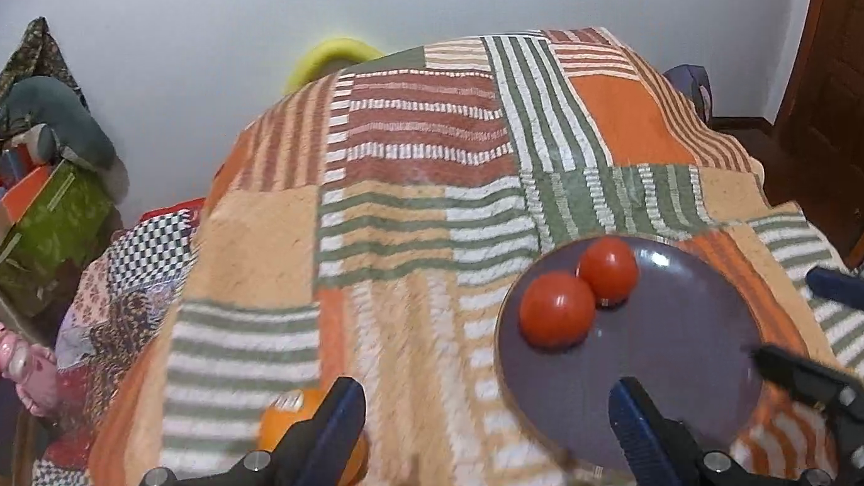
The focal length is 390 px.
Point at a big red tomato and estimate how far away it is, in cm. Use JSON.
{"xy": [559, 305], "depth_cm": 23.5}
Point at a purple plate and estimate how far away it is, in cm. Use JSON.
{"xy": [684, 333], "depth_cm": 25.6}
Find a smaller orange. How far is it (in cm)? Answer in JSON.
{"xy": [293, 407], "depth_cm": 19.4}
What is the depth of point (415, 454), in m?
0.213
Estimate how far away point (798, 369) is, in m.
0.114
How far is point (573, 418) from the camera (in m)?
0.221
